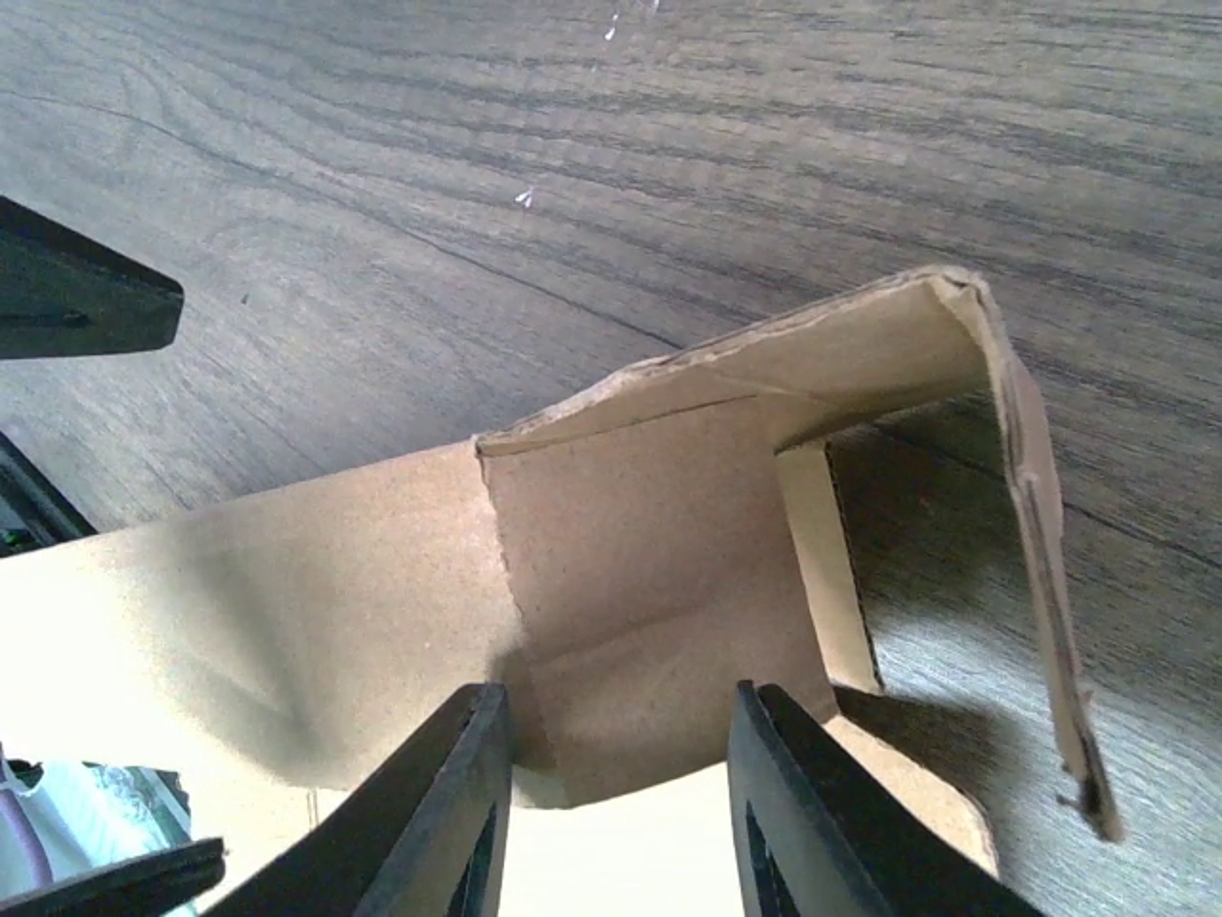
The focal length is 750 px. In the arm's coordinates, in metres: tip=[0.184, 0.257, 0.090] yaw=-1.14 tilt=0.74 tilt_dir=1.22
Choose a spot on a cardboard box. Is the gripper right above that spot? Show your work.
Cardboard box: at (621, 554)
Spot straight below the gripper: (619, 727)
Offset right in the picture ≈ 0.002 m
Offset up in the picture ≈ 0.022 m
Picture right, in the arm's axes = (cos(yaw), sin(yaw)) = (cos(-1.14), sin(-1.14)) = (0.418, -0.909)
Picture up, in the arm's axes = (-sin(yaw), cos(yaw)) = (0.909, 0.418)
Move = offset right * picture right + offset up * picture up = 0.002 * (0.418, -0.909) + 0.022 * (0.909, 0.418) = (0.021, 0.007) m
Goal = tip + move = (0.184, 0.257) + (0.021, 0.007) = (0.205, 0.264) m
Length of the move = sqrt(0.021^2 + 0.007^2) = 0.022 m
Lined up (within 0.02 m)? 0.022 >= 0.02, so no
